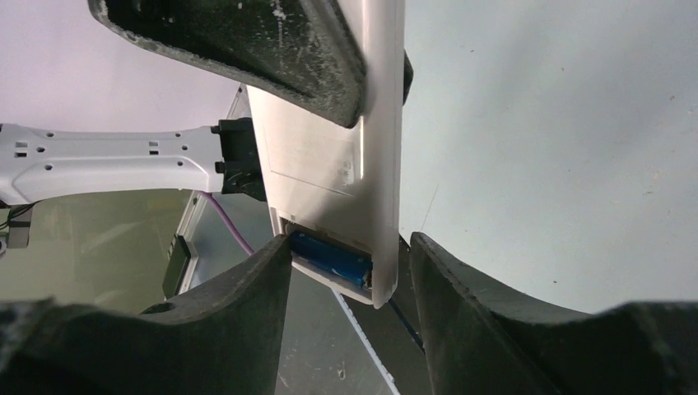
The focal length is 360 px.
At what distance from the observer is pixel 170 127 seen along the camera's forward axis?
27.18 inches

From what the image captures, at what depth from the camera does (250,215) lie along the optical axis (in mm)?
640

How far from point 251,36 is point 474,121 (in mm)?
295

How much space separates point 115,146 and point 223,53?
0.33 meters

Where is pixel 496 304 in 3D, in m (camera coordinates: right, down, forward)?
(0.030, 0.022, 0.074)

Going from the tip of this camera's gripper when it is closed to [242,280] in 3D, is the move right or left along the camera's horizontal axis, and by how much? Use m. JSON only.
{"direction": "left", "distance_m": 0.028}

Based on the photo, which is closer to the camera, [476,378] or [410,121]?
[476,378]

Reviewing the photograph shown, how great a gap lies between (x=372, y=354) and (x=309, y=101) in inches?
15.17

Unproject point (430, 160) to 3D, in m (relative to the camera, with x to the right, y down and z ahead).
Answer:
(0.083, -0.042, 0.378)

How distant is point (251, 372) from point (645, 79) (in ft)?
1.04

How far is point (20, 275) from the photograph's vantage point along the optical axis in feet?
5.93

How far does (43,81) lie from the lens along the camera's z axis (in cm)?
53.5

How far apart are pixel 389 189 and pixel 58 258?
2478 millimetres

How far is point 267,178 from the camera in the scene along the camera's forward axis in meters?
0.12

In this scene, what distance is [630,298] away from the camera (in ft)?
0.82

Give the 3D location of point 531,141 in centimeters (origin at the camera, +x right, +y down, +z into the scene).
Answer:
(15.6, -5.0, 30.6)

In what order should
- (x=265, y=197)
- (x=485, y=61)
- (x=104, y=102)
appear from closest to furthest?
(x=485, y=61), (x=265, y=197), (x=104, y=102)

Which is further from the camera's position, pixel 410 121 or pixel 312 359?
pixel 312 359

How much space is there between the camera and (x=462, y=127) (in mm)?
353

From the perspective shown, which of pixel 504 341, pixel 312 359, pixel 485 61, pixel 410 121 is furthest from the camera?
pixel 312 359

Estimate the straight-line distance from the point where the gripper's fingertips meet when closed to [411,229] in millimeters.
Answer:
249

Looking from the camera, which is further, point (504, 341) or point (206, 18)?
point (206, 18)

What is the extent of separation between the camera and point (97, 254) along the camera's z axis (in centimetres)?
202.3

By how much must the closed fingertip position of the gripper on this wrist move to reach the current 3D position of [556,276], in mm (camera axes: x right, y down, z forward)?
(166, 46, 136)

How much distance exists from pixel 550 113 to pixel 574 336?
30.1 cm

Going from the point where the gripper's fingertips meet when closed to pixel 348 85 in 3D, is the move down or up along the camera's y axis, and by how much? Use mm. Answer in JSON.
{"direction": "up", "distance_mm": 44}

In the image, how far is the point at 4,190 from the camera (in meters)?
0.31
